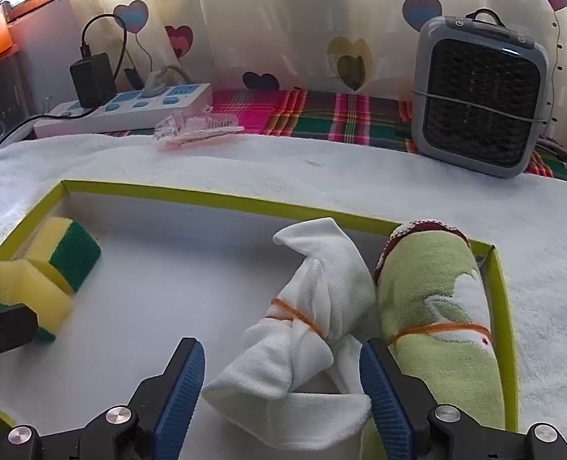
[request] At what distance from the camera does the power strip located at (x=132, y=105) appear in centimetres?
[reply] approx. 37.5 cm
[request] Could you estimate how far the heater located at (x=480, y=97) is from the camera in centimetres?
[reply] approx. 23.9 cm
[request] What's the range from the camera to the white roll located at (x=298, y=337) in centimetres?
[reply] approx. 12.2 cm
[request] Along the viewing direction, how far away is the spot at (x=328, y=323) in centimetres?
[reply] approx. 13.3 cm
